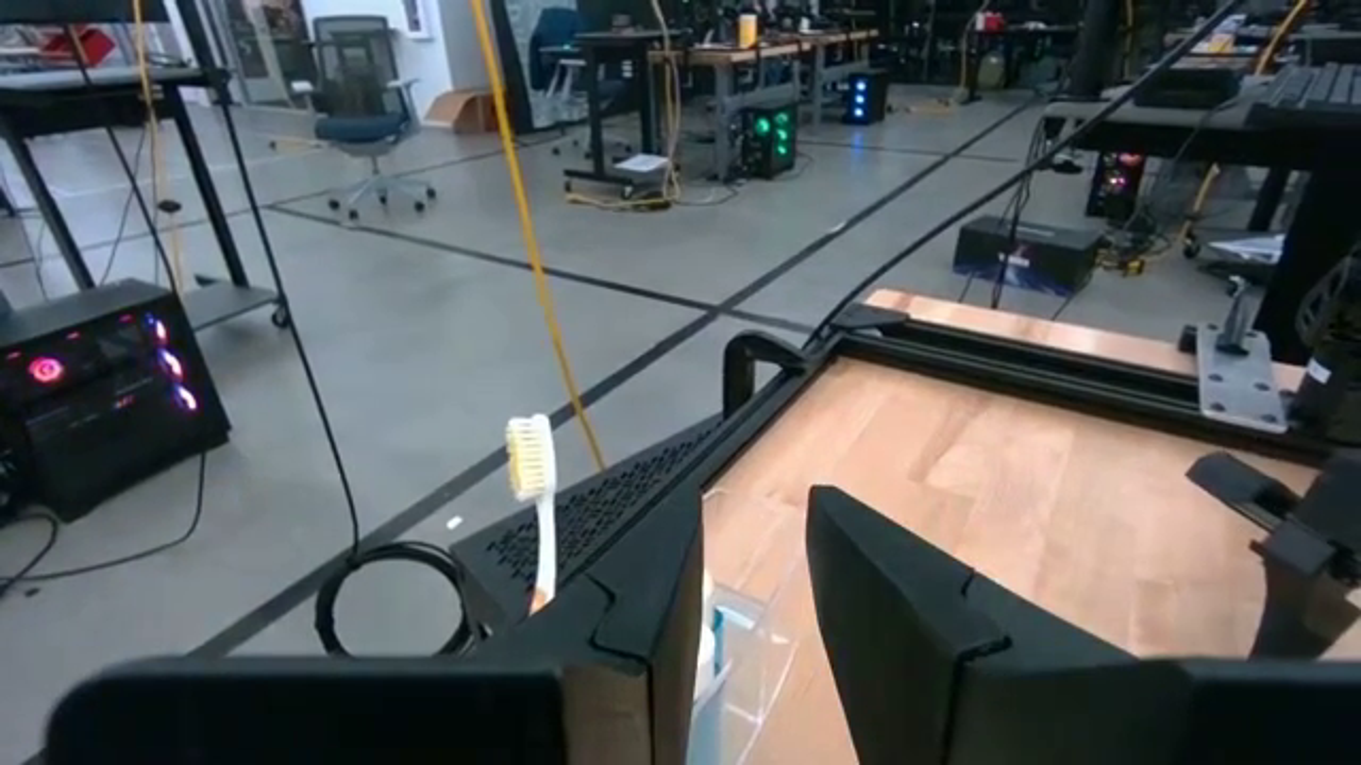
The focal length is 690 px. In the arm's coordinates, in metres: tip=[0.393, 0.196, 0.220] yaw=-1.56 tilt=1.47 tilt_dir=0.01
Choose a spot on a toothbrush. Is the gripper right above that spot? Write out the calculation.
Toothbrush: at (532, 466)
Going straight down, the gripper lands: below the image
Error right in the image: about -0.070 m
Error up in the image: about 0.127 m
Image right, in the arm's axes = (cos(yaw), sin(yaw)) = (cos(-1.56), sin(-1.56)) = (0.011, -1.000)
Image up, in the arm's axes = (-sin(yaw), cos(yaw)) = (1.000, 0.011)
Move = error right * image right + error up * image up = -0.070 * (0.011, -1.000) + 0.127 * (1.000, 0.011) = (0.126, 0.071) m
New position = tip + move = (0.393, 0.196) + (0.126, 0.071) = (0.519, 0.267) m
Length of the move = sqrt(0.126^2 + 0.071^2) = 0.145 m
Lined up (within 0.02 m)? 0.145 >= 0.02, so no
